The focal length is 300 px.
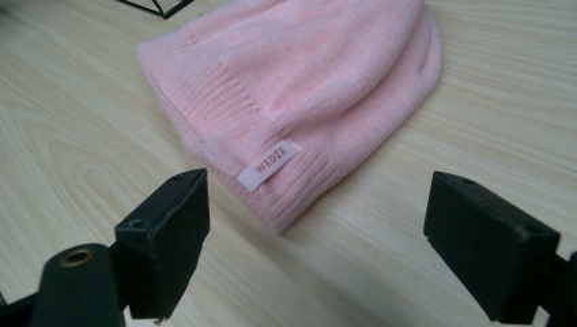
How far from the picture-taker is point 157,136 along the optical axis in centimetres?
20.7

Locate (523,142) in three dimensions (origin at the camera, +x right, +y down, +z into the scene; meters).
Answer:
(0.129, -0.011, 0.161)

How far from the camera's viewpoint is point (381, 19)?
0.573 ft

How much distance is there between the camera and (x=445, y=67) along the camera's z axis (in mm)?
201

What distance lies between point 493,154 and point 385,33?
90 mm

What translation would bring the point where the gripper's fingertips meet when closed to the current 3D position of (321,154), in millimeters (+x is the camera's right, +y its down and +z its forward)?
(9, -11, 40)

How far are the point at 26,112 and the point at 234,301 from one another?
0.247 meters

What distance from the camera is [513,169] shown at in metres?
0.153

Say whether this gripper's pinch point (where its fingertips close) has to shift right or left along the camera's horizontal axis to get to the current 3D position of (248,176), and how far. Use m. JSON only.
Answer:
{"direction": "left", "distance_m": 0.028}

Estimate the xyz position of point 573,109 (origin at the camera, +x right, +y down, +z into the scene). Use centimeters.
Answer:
(16.2, -3.0, 16.7)

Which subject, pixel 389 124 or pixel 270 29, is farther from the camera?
pixel 270 29

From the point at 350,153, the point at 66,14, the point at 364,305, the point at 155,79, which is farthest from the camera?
the point at 66,14

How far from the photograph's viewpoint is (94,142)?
21.3 cm

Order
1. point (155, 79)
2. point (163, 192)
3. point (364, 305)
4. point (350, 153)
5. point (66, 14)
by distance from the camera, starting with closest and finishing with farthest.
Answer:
point (163, 192) → point (364, 305) → point (350, 153) → point (155, 79) → point (66, 14)

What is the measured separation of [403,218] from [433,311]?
0.042 meters

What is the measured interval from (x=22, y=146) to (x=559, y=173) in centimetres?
34.6

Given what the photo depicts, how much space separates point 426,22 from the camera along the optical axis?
199 millimetres

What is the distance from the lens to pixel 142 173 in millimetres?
190

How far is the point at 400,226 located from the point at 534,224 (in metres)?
0.084

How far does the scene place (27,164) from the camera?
21.1 cm

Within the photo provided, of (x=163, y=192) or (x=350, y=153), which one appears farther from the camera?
(x=350, y=153)

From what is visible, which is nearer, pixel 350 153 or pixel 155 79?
pixel 350 153

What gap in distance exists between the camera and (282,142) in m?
0.153

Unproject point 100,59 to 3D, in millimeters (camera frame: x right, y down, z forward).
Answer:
(-177, -98, 276)

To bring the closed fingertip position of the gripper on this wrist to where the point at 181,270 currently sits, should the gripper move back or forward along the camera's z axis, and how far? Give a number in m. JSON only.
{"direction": "back", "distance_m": 0.037}

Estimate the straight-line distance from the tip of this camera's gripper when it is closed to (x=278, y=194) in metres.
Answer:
0.035

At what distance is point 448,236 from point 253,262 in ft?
0.305
